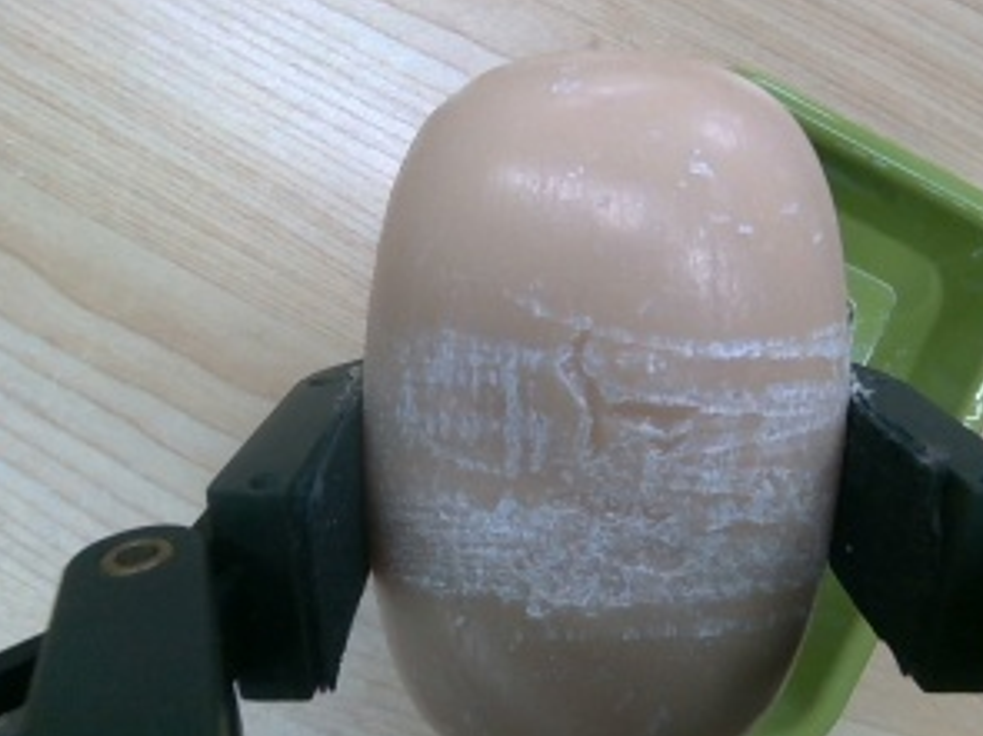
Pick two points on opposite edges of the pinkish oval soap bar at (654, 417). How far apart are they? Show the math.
Actual span ≈ 5.3 cm
Opposite edges: (368, 417), (844, 417)
Span in pixels = 844 − 368 = 476 px
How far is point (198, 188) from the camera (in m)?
0.172
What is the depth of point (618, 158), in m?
0.069
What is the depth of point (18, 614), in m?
0.173
